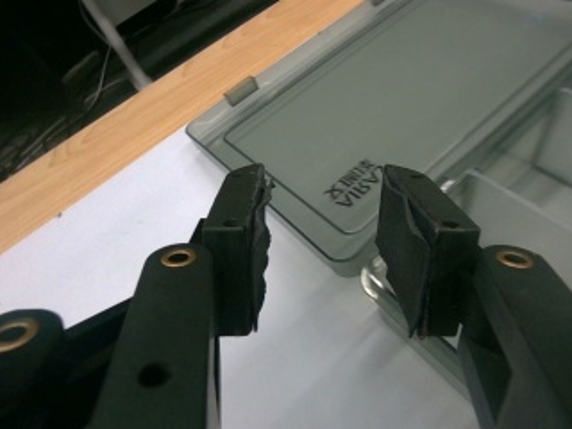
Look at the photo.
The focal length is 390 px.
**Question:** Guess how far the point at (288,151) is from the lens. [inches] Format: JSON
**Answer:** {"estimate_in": 7.9}

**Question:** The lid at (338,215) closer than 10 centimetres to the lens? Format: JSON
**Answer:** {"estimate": false}

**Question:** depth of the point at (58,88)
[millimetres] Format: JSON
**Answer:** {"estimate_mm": 1301}

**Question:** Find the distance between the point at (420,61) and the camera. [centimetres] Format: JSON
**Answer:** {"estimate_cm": 21.6}

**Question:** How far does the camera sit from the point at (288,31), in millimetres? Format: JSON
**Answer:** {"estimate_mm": 312}

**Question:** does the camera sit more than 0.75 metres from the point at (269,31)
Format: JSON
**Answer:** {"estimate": false}

